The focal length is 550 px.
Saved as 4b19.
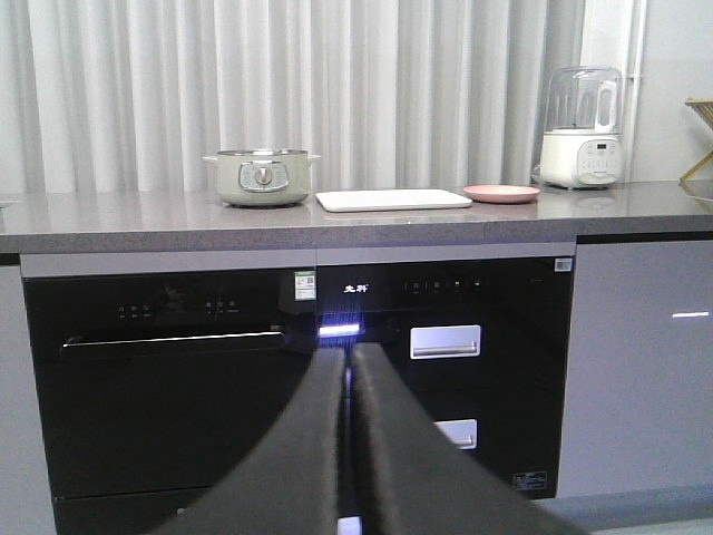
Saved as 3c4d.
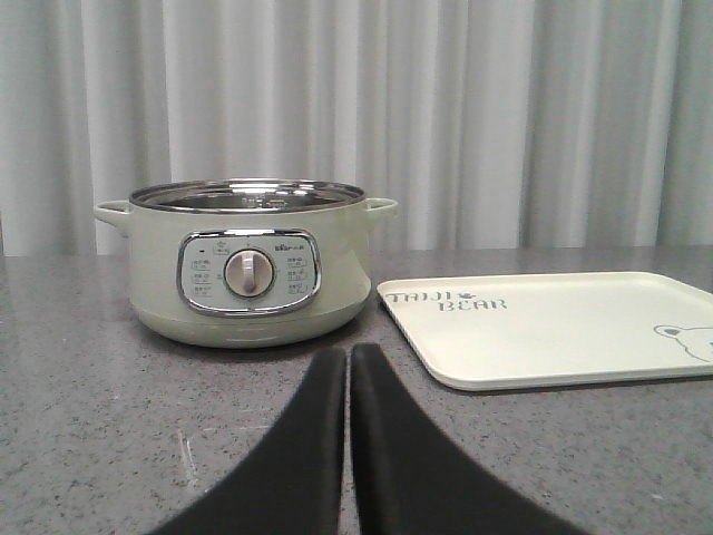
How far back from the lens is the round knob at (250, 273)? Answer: 1.5 ft.
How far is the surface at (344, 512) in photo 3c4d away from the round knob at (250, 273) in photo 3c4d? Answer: 0.7 ft.
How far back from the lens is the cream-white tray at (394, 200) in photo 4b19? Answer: 4.8 ft.
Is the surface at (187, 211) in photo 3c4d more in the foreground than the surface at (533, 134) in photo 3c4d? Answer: Yes.
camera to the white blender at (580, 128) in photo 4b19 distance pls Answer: 5.6 ft.
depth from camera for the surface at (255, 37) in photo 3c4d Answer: 2.7 ft.
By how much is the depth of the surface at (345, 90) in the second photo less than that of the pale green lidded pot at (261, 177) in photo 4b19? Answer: 1.6 ft.
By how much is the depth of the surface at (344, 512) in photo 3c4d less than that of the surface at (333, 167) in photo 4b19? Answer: 4.9 ft.
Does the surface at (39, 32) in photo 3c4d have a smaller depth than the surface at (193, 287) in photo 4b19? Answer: Yes.
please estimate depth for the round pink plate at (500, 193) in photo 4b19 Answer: 4.8 ft.
